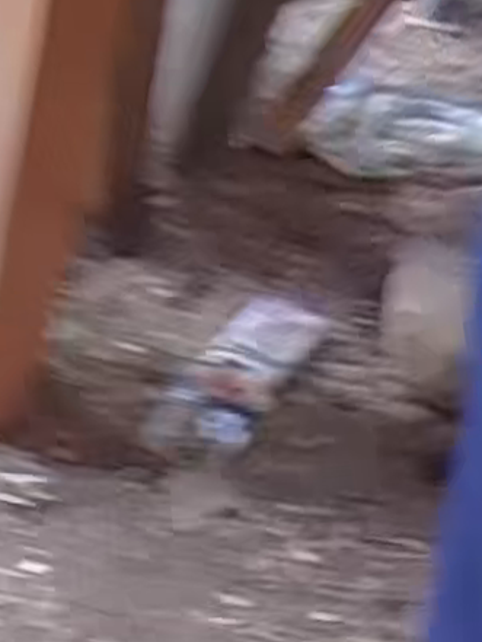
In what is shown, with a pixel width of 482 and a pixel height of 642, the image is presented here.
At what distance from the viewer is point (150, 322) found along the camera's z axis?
982mm

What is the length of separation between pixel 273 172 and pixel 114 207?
186 millimetres

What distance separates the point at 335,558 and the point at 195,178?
503mm

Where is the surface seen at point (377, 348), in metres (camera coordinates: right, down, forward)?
(0.120, 0.025, 0.952)

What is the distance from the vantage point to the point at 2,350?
3.074 ft

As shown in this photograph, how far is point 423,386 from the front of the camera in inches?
35.08

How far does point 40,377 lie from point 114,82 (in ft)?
1.476

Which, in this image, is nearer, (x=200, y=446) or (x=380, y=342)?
(x=200, y=446)

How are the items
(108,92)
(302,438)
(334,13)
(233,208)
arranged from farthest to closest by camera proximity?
1. (334,13)
2. (108,92)
3. (233,208)
4. (302,438)

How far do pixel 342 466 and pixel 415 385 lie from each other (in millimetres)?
105

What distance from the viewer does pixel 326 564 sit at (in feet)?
2.532

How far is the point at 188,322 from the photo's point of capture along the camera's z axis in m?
0.980

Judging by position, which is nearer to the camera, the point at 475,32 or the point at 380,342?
the point at 380,342

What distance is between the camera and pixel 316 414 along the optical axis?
0.876 m

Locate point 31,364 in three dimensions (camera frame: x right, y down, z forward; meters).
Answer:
(-0.182, 0.039, 0.955)

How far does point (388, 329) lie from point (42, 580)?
34.7 cm

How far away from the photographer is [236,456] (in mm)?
848

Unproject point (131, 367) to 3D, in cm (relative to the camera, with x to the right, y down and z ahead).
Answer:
(-9.4, 4.1, 94.2)

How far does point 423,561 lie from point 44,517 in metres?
0.285

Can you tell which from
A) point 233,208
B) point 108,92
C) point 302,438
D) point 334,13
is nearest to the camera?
point 302,438

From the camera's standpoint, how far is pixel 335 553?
2.550 feet

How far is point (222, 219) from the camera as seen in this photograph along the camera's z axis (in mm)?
1083
